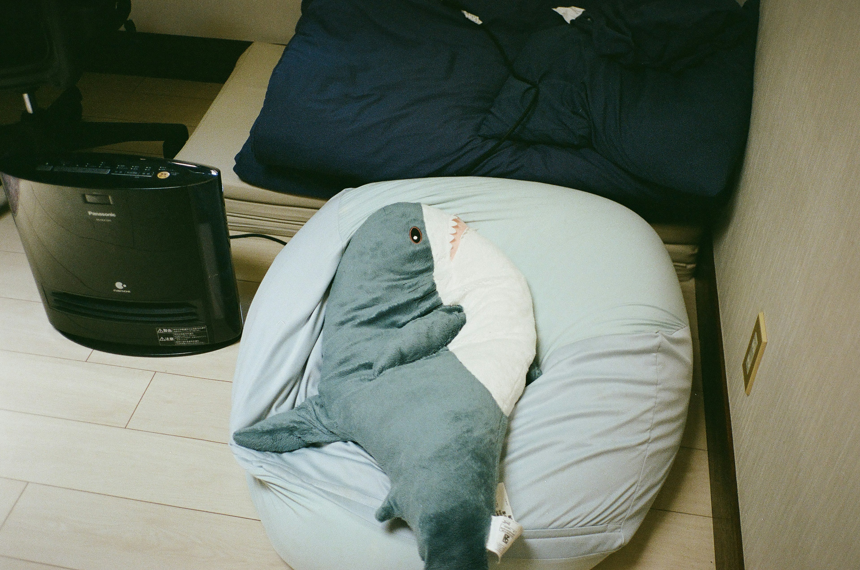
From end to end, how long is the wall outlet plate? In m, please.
0.11
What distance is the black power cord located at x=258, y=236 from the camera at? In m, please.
1.68
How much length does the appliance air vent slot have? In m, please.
0.24
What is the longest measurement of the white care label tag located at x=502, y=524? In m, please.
0.09
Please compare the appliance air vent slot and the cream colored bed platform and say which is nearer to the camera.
appliance air vent slot
